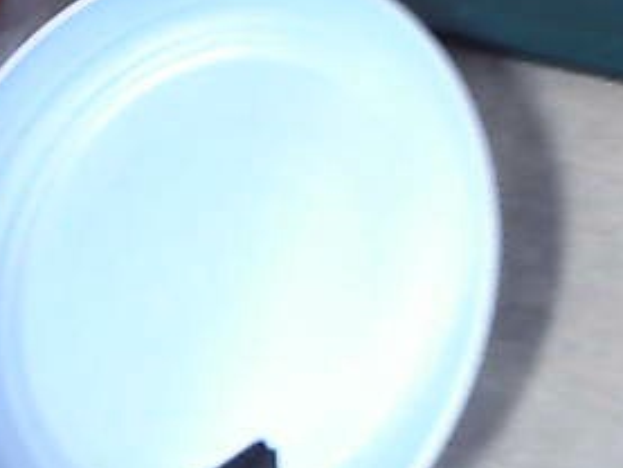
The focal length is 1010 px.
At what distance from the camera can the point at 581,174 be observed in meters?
0.287

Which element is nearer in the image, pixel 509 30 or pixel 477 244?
pixel 477 244

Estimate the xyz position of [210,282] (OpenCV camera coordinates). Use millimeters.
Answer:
(-31, 15, 330)

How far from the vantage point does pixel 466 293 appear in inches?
10.95

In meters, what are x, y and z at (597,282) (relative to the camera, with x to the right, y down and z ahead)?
(0.080, 0.014, 0.276)

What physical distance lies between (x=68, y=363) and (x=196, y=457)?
5.6cm

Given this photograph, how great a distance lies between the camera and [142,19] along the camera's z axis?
338mm

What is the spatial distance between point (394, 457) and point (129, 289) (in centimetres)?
11.7

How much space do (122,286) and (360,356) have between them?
0.089 metres

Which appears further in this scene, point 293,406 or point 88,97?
point 88,97

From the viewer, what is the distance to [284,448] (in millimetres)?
300

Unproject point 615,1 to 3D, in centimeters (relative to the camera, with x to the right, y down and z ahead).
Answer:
(8.9, -7.0, 29.1)

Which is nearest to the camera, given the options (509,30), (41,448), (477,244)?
(477,244)

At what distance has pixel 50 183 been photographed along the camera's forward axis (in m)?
0.355

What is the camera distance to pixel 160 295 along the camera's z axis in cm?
33.7

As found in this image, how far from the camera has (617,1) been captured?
291mm

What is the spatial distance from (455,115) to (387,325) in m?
0.064

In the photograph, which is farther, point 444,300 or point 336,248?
point 336,248

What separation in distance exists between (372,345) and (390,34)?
9.2 centimetres

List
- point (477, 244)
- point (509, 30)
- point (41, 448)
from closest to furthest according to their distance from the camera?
point (477, 244) < point (509, 30) < point (41, 448)

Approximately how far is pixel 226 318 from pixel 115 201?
0.197 ft

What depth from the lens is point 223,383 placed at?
1.037 ft

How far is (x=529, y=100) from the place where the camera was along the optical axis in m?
0.301
